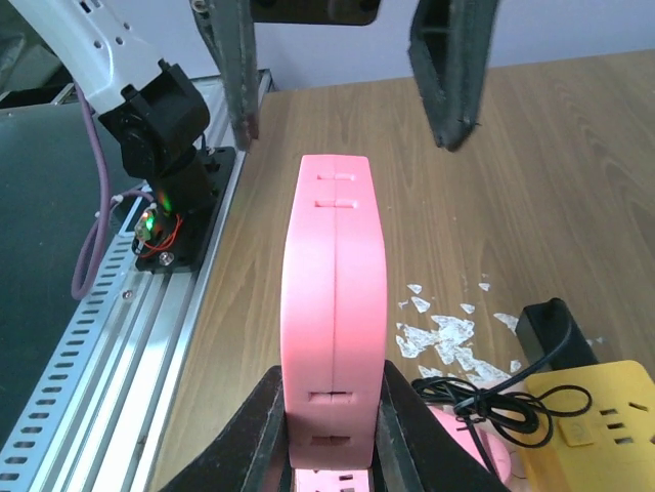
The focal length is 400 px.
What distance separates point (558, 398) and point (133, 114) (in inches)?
14.34

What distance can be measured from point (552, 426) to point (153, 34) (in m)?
0.72

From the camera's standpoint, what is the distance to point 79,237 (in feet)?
1.51

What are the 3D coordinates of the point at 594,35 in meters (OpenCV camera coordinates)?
(0.390, -0.312, 0.583)

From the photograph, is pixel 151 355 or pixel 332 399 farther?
pixel 151 355

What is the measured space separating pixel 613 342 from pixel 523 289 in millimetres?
72

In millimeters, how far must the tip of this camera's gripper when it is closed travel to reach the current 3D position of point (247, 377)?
245

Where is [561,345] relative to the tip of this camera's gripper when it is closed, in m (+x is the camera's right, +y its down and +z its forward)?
(0.113, 0.015, 0.099)

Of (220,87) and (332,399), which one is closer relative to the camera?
(332,399)

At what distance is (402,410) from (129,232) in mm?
462

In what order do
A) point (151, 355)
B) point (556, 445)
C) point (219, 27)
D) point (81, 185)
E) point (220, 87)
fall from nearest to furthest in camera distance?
point (219, 27)
point (556, 445)
point (151, 355)
point (81, 185)
point (220, 87)

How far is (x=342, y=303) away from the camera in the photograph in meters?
0.06

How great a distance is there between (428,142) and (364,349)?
0.46m

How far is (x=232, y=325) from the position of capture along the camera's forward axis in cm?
35.5

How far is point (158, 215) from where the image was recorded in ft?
1.44

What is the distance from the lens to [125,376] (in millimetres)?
338

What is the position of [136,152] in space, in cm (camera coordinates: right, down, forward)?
(-17.6, -8.7, 36.4)

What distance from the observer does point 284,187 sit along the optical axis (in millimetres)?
468

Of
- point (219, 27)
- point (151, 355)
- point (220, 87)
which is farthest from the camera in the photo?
point (220, 87)

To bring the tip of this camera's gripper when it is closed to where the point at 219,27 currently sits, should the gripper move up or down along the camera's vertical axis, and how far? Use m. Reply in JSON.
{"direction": "up", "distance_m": 0.088}

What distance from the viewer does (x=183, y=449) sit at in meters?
0.29

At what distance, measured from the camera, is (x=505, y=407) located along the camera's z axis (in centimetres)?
19.3

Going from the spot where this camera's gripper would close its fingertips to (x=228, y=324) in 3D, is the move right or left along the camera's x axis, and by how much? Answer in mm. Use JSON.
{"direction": "left", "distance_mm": 90}

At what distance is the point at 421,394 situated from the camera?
22.4 cm

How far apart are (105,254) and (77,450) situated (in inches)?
8.05

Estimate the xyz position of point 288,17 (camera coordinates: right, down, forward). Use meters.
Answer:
(-0.016, -0.091, 0.158)

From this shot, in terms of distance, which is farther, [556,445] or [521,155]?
[521,155]
